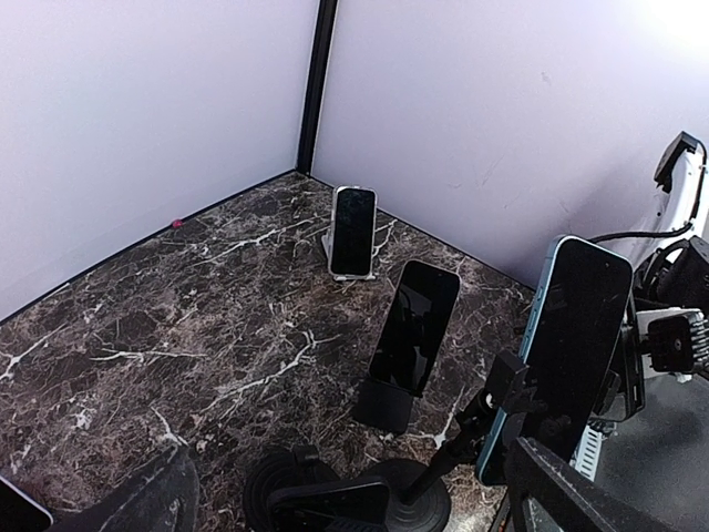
1. Need to know the nearer one: the clamp located at x=504, y=390 or pixel x=164, y=448.
The clamp located at x=504, y=390 is nearer.
2. For pixel x=267, y=348 and the phone located at x=565, y=333, which is farther from the camera?
Pixel x=267, y=348 is further away.
3. Can you tell me which is farther away, pixel x=358, y=419 or pixel x=94, y=193?
Pixel x=94, y=193 is further.
